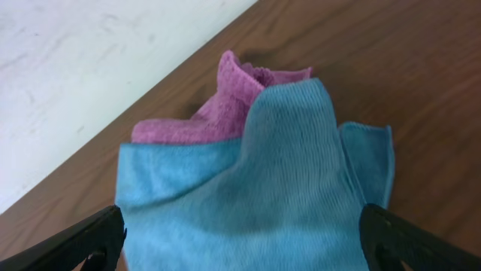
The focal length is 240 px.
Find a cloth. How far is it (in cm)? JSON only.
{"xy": [246, 203], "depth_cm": 16.9}
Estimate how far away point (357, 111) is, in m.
0.194
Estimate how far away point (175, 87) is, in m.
0.324
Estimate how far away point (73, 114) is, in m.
0.347
